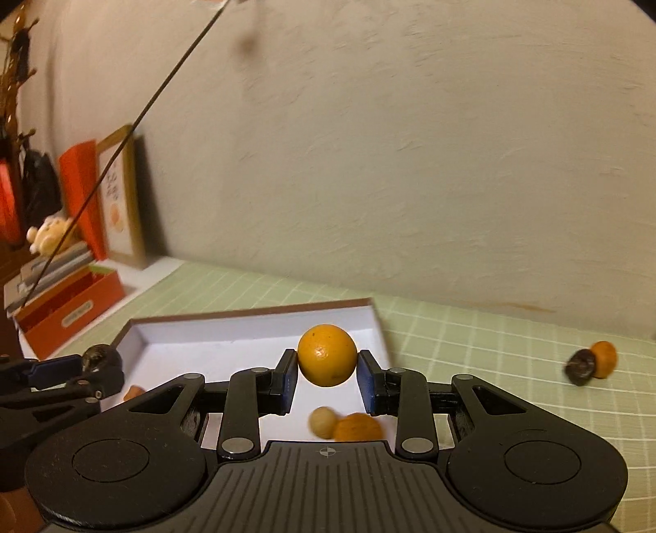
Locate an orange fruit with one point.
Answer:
(604, 358)

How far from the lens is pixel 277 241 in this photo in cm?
52.2

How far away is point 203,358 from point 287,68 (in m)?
0.413

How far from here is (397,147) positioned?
0.356 m

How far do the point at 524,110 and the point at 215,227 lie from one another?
56.1 centimetres

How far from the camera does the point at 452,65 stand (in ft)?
0.891

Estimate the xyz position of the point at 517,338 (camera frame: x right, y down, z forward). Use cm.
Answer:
(23.4, 6.8, 32.2)

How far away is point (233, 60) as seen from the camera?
0.388 meters

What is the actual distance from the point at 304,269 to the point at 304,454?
0.468m

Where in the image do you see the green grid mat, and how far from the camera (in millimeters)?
(492, 341), 326 millimeters

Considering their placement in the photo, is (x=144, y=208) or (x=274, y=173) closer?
(x=274, y=173)

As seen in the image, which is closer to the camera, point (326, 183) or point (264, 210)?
point (326, 183)

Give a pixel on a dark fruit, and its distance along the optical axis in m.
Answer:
(580, 365), 0.234 m

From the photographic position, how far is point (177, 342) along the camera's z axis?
0.380 metres

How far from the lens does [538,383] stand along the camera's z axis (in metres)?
0.256

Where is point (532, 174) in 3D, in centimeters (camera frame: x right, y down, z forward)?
(24.4, -12.7, 28.8)

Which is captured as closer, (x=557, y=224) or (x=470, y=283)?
(x=557, y=224)

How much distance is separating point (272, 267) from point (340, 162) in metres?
0.237

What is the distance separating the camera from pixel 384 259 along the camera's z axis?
44.1cm

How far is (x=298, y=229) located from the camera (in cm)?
48.9
